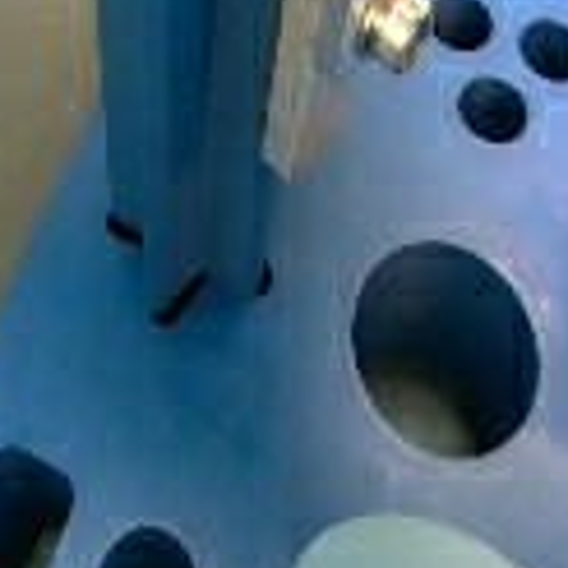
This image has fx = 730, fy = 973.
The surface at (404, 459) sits 0.173 m from the camera.
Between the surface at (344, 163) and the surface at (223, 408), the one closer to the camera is the surface at (223, 408).
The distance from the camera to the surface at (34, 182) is 0.255 m.
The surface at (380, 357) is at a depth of 0.228 m.
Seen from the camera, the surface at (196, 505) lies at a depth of 0.165 m.
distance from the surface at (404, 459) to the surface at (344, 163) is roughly 0.063 m
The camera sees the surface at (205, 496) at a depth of 0.166 m.
